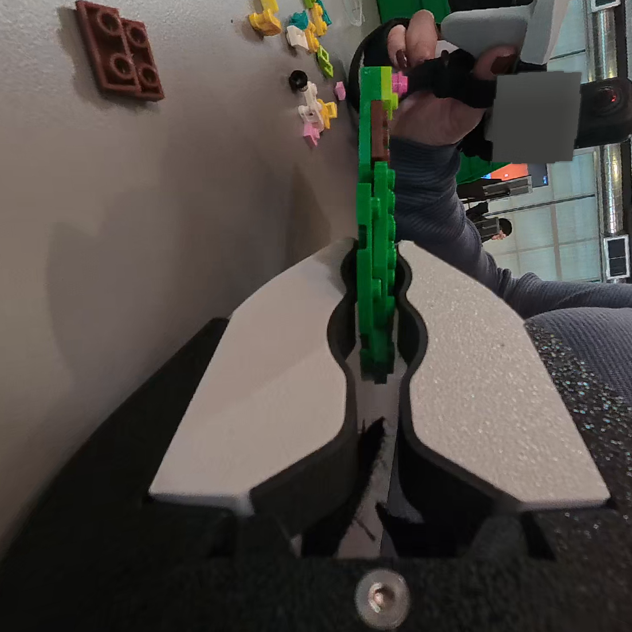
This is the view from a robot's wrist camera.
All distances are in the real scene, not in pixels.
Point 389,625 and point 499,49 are 0.262 m apart.
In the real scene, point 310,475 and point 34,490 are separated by 0.040 m, point to point.
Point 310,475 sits 0.071 m from the camera.
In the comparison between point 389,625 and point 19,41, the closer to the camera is point 389,625.
